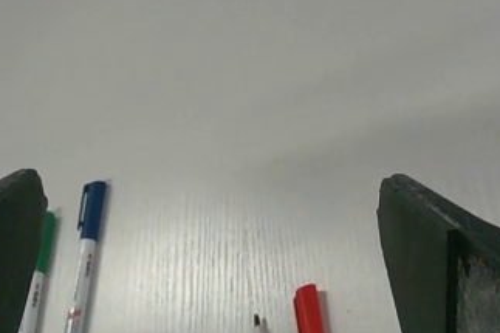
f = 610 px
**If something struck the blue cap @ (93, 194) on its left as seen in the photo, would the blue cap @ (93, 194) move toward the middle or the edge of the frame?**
The middle

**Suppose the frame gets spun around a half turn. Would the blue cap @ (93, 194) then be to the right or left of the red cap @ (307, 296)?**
Right

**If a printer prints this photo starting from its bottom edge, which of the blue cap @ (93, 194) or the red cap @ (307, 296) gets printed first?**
The red cap

